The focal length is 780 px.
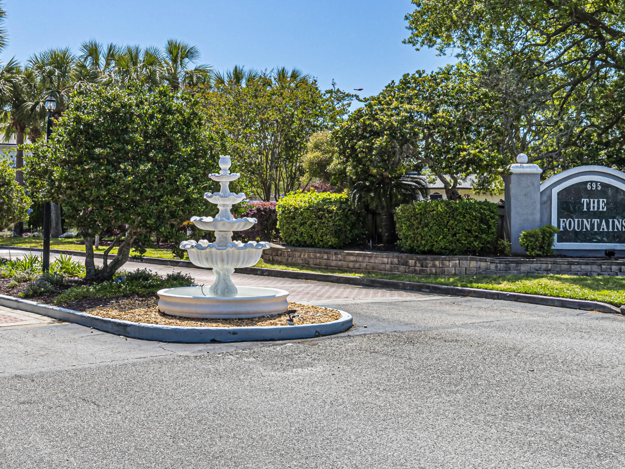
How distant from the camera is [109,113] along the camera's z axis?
1287cm

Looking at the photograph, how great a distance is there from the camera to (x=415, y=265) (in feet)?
58.2

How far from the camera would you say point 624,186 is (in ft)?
56.7

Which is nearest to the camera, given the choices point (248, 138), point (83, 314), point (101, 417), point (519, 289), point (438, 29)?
point (101, 417)

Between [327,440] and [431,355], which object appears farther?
[431,355]

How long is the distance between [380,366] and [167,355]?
2311 millimetres

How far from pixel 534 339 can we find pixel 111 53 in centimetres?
3091

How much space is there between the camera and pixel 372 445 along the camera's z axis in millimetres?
5420

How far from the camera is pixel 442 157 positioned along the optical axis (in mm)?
19675

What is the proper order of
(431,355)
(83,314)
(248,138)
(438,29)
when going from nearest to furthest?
(431,355), (83,314), (438,29), (248,138)

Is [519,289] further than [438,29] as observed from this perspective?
No

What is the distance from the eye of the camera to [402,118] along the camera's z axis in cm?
1901

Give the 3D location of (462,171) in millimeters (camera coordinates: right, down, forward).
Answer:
(3713, -1585, 19708)

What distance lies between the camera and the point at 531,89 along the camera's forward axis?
2115cm

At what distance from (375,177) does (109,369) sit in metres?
12.4

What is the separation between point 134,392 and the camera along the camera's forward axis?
6834mm

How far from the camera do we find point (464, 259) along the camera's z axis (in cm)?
1724

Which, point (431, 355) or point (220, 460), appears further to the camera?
point (431, 355)

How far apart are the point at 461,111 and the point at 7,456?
55.0 feet

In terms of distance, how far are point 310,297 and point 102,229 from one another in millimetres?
3963

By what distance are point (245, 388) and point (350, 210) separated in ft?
43.3

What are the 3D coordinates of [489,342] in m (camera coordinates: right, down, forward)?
(2.09, 1.27, 9.56)

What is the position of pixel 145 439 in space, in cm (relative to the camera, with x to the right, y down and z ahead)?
(-116, 141, 548)
